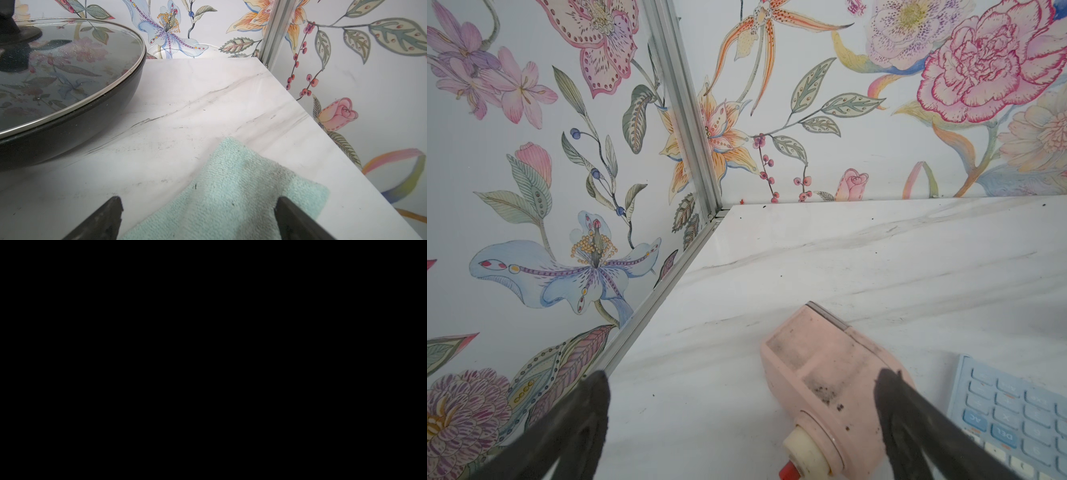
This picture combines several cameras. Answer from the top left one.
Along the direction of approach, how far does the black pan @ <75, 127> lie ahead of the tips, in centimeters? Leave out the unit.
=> 6.3
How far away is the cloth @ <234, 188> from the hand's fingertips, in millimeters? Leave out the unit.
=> 52
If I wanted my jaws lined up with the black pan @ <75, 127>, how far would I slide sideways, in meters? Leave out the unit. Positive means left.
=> 0.115
